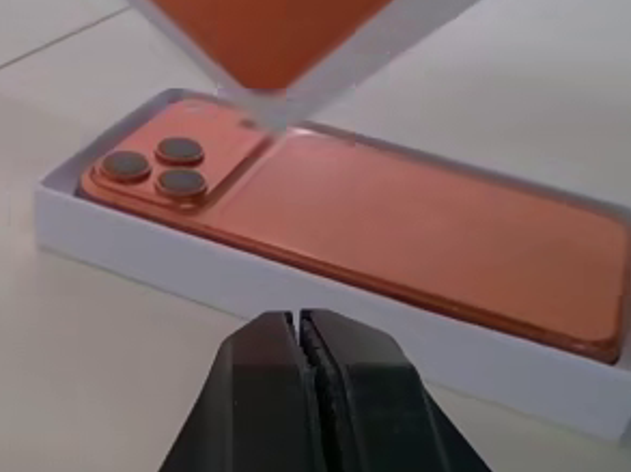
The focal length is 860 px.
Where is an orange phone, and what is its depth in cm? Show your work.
Position in the image: (459, 244)
Edges: (118, 143), (629, 293)
Size in pixels = √((629 - 118)² + (293 - 143)²) = 533 px
Actual size ≈ 15.5 cm
Depth = focal length · actual size / size in pixels = 860 · 15.5 / 533 = 25.0 cm
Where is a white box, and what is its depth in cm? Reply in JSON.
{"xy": [565, 389], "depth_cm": 20.5}
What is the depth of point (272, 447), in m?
0.068
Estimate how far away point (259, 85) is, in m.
0.147
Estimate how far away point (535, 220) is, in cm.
25.4
